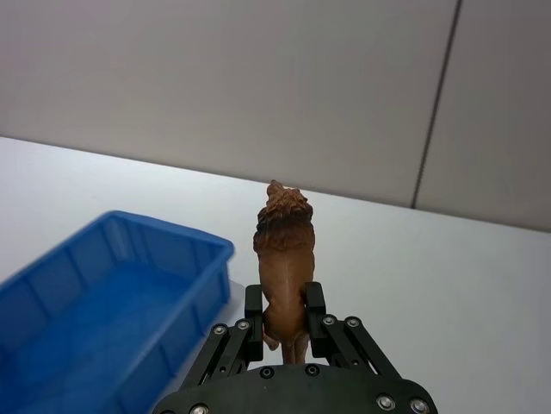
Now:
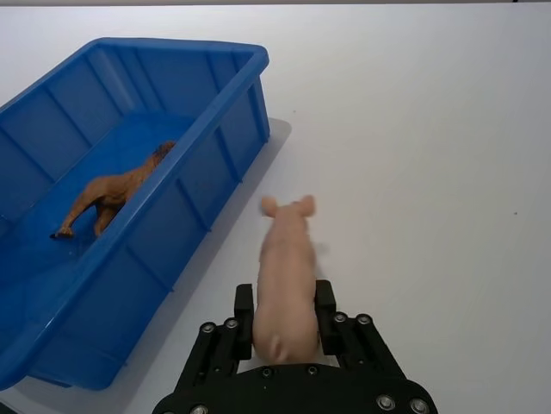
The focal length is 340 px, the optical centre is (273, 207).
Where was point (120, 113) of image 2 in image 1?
[115, 262]
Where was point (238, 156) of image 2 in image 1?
[204, 317]
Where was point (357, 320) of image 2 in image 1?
on the gripper
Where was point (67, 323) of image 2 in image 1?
out of view
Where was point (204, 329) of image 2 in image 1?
on the gripper
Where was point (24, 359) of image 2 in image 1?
out of view
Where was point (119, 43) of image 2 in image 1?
[128, 218]
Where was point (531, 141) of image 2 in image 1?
[408, 323]
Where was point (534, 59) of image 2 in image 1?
[417, 258]
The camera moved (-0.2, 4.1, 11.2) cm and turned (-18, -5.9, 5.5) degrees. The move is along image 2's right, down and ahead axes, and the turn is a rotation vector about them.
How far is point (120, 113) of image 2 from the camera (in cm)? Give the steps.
In image 1: (115, 262)
Lens distortion: small
Corrected for the turn = (115, 262) rotated by (18, 5.9, -5.5) degrees = (157, 167)
Parallax in y = 167 − 113 = 54 px
Pixels from centre = 167 − 207 = -40 px
Depth = (focal length × move down − pixels from centre × move ahead) ÷ parallax = (340 × 4.1 − (-40) × 11.2) ÷ 54 = (1394 − (-448)) ÷ 54 = 1842 ÷ 54 = 34.1 cm
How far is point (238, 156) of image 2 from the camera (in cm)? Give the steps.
In image 1: (204, 317)
Lens distortion: small
Corrected for the turn = (204, 317) rotated by (18, 5.9, -5.5) degrees = (248, 210)
Parallax in y = 210 − 156 = 54 px
Pixels from centre = 210 − 207 = 3 px
Depth = (focal length × move down − pixels from centre × move ahead) ÷ parallax = (340 × 4.1 − 3 × 11.2) ÷ 54 = (1394 − 33.6) ÷ 54 = 1360.4 ÷ 54 = 25.2 cm
